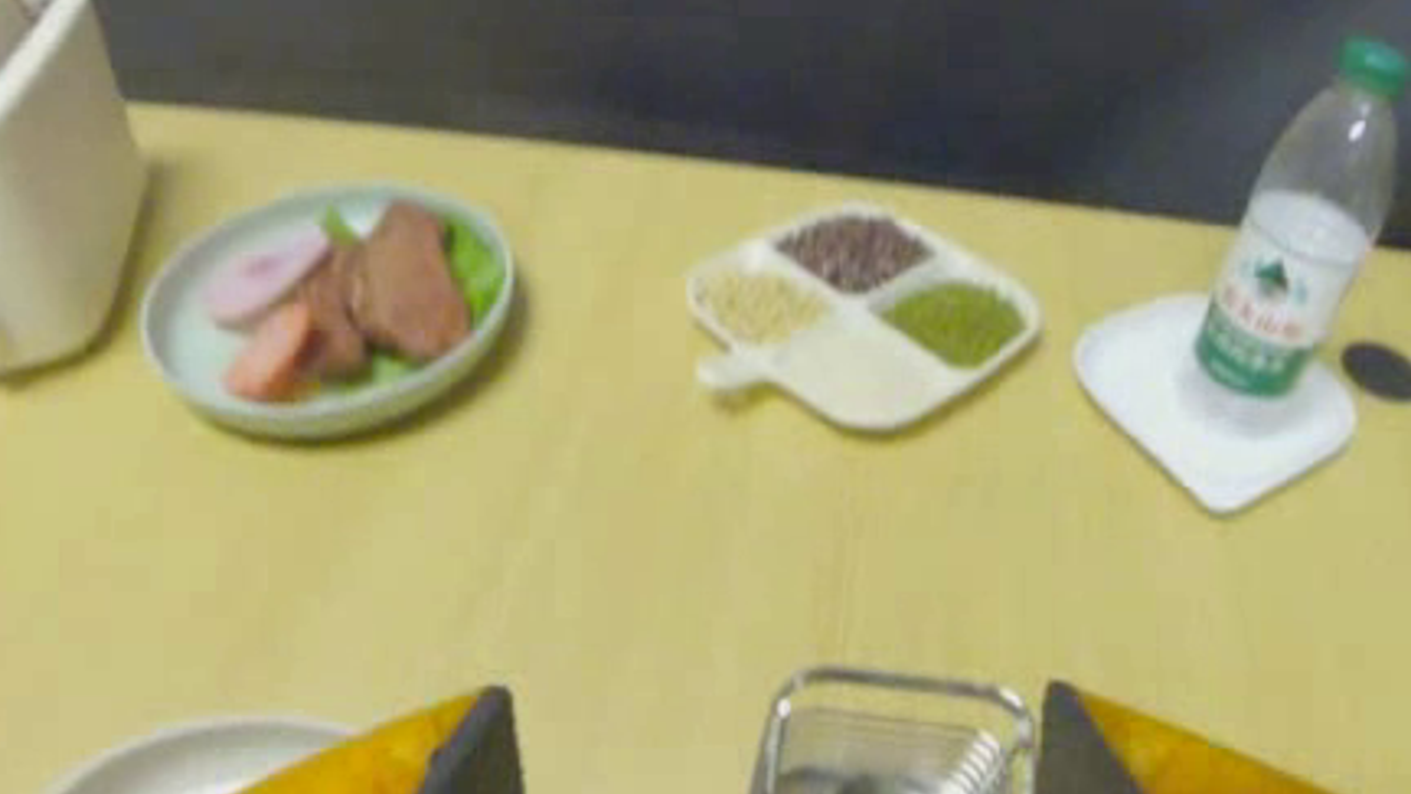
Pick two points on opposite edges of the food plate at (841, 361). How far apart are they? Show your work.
Actual span ≈ 17.4 cm
Edge pixels: (693, 269), (1014, 360)
Span in the image = √((1014 - 693)² + (360 - 269)²) = 334 px
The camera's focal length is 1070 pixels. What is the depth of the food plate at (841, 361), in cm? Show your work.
Depth = focal length · actual span / span in the image = 1070 · 17.4 / 334 = 55.7 cm
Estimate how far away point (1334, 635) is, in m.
0.386
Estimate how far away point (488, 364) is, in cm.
50.9
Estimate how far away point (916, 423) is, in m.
0.491
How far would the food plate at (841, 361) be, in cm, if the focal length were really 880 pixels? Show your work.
Depth = focal length · actual span / span in the image = 880 · 17.4 / 334 = 45.8 cm
